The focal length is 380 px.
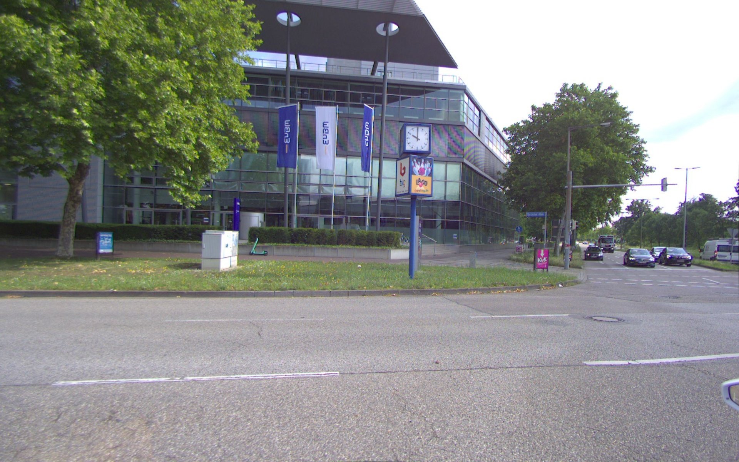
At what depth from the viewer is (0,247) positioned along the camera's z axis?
904 inches

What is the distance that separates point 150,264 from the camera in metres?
19.8

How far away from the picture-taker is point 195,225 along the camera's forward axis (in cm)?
3708

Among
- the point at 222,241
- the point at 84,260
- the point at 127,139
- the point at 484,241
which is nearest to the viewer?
the point at 127,139

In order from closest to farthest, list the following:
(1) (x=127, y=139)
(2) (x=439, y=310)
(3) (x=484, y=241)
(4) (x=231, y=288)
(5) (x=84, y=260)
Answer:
1. (2) (x=439, y=310)
2. (4) (x=231, y=288)
3. (1) (x=127, y=139)
4. (5) (x=84, y=260)
5. (3) (x=484, y=241)

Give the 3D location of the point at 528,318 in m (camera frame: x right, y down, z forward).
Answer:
(3.80, 1.97, 9.21)

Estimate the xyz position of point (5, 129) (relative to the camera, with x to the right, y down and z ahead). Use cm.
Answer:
(-1257, -344, 1299)

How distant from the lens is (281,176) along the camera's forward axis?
3799 centimetres

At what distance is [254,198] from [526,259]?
29.8 m

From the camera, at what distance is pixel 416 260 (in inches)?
1115

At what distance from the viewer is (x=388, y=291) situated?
11.8m

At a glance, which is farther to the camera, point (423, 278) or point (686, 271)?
point (686, 271)

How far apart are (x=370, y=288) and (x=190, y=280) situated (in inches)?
240

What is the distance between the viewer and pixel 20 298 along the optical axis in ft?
32.5

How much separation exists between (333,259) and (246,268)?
9693mm

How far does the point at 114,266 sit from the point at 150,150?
6.47 meters

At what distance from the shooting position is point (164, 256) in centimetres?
2403

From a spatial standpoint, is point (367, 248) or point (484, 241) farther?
point (484, 241)

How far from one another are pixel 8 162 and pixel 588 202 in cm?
4987

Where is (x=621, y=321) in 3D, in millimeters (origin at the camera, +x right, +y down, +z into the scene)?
(5827, 1964, 8852)

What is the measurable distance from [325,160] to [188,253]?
17816 millimetres

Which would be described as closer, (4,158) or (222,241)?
(4,158)

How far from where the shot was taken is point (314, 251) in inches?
999
